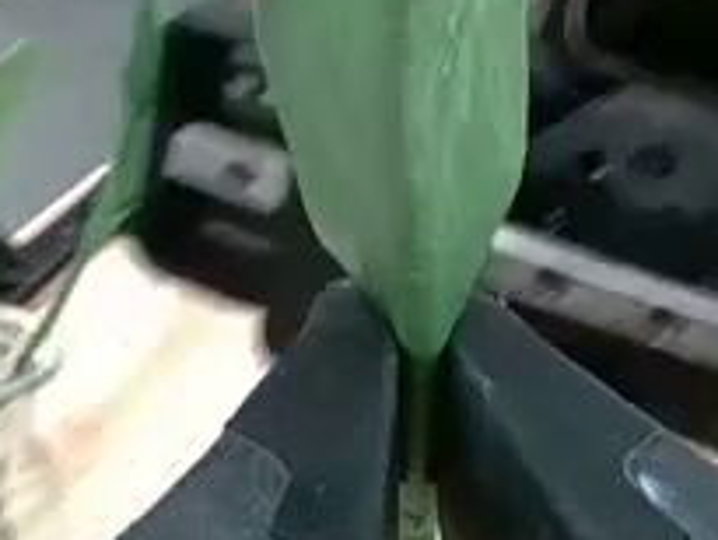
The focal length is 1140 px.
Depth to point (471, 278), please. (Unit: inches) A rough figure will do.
4 in
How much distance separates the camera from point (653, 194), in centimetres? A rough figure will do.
19 cm
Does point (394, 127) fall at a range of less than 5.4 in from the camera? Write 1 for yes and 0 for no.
1
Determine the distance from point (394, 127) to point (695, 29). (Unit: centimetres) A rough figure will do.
11 cm
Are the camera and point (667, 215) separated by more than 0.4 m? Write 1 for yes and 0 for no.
0
